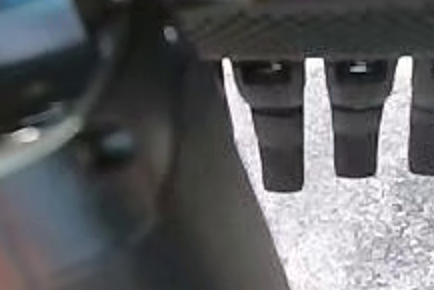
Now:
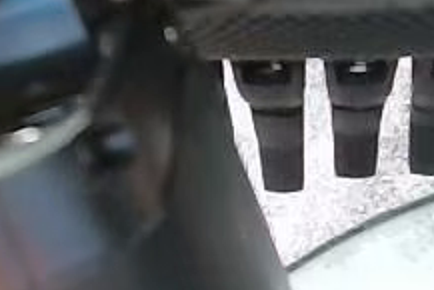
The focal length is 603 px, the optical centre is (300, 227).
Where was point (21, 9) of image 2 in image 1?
on the gripper
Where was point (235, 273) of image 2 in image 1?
on the gripper
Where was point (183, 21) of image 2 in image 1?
on the gripper
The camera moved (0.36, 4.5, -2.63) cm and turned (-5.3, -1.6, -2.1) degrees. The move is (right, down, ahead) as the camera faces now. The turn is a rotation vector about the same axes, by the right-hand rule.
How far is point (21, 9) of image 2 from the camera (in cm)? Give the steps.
Match in image 1: it moves with the camera, so can't triangulate
Depth ≈ 5.2 cm
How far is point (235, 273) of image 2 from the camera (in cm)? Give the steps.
Match in image 1: it moves with the camera, so can't triangulate
Depth ≈ 7.1 cm
